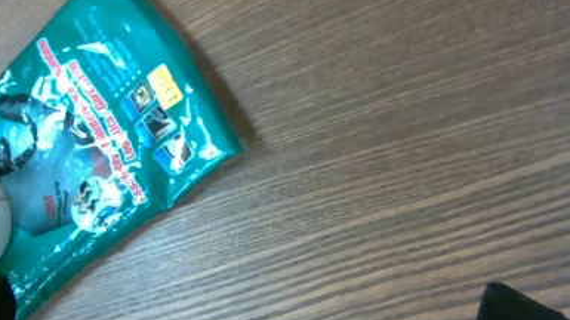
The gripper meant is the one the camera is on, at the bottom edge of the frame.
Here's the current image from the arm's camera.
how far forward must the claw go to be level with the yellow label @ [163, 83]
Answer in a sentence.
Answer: Looking down the gripper's axis, the fingertips are behind the yellow label @ [163, 83] by 16.0 cm.
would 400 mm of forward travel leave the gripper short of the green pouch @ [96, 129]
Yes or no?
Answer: No
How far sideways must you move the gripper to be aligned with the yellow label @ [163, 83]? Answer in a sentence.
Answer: The side offset from the fingertips to the yellow label @ [163, 83] works out to 4.2 cm left.
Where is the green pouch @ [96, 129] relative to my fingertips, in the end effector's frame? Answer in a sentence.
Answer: In the end effector's own frame, reaching the green pouch @ [96, 129] takes a move of 8.1 cm left, 3.6 cm down and 16.3 cm forward.
